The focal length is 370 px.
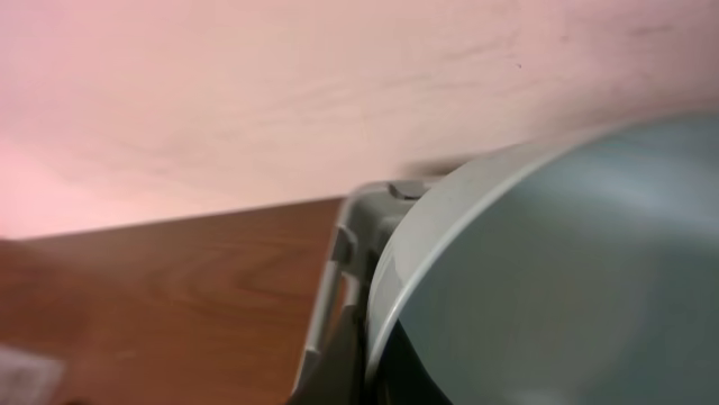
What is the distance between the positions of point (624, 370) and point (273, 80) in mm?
290

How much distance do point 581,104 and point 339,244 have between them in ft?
0.697

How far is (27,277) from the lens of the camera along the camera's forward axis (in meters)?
0.788

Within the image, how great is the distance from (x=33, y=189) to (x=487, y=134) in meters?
0.726

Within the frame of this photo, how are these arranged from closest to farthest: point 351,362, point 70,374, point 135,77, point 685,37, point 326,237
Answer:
1. point 351,362
2. point 685,37
3. point 135,77
4. point 326,237
5. point 70,374

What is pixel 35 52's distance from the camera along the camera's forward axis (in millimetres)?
325

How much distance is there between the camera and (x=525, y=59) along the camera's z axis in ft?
0.812

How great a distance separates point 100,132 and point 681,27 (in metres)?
0.527

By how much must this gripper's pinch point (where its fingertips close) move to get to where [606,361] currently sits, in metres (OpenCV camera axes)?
(0.094, 0.026, 0.041)

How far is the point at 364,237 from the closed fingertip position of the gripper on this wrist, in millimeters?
220

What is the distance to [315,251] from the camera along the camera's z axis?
1.409 feet

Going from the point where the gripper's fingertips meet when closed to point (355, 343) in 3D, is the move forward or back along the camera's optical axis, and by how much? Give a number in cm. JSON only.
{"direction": "back", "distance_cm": 2.4}

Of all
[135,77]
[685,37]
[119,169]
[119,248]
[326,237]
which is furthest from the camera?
[119,248]

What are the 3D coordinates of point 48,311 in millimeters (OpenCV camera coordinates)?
(-570, 204, 670)

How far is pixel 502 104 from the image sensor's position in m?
0.284

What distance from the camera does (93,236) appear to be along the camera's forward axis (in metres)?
0.733

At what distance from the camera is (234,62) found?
29.4 cm

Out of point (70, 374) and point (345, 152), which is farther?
point (70, 374)

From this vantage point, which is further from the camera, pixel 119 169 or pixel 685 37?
pixel 119 169

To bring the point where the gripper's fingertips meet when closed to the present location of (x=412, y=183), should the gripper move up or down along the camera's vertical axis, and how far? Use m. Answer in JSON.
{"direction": "up", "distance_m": 0.049}

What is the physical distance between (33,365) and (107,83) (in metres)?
0.465

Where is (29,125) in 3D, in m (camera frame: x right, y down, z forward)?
(-0.391, -0.090, 0.433)

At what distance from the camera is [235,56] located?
0.950ft

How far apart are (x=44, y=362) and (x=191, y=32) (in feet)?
1.891

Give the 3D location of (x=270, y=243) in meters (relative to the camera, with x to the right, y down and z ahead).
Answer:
(-0.111, 0.055, 0.472)

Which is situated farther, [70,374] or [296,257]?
[70,374]

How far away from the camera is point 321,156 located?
0.386 m
